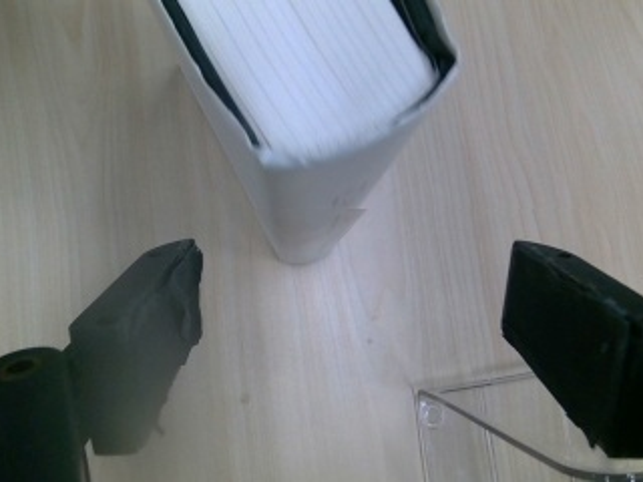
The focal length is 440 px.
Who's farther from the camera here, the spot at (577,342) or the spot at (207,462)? the spot at (207,462)
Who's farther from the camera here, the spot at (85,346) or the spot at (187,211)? the spot at (187,211)
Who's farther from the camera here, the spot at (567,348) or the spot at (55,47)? the spot at (55,47)
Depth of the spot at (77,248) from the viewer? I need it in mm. 260 mm
